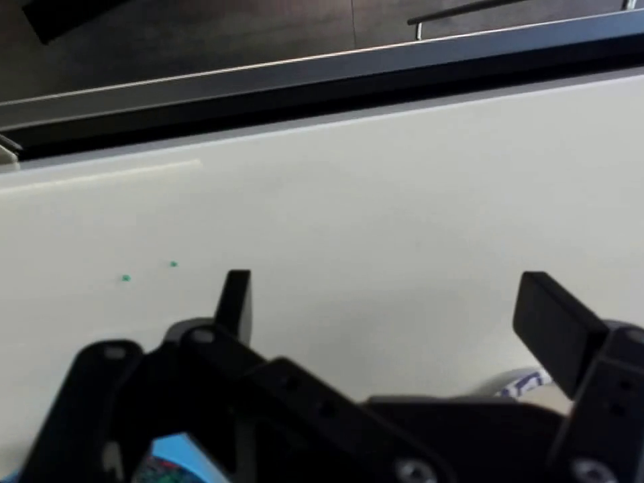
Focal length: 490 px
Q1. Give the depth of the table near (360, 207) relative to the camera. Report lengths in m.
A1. 0.355

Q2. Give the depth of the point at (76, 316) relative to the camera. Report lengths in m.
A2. 0.339

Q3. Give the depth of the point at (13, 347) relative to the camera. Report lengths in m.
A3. 0.338

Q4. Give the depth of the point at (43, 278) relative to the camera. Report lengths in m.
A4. 0.326

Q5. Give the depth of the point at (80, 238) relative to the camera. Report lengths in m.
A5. 0.321

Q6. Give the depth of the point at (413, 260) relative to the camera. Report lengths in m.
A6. 0.378

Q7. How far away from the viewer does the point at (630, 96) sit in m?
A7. 0.367

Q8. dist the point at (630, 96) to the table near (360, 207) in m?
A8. 0.208

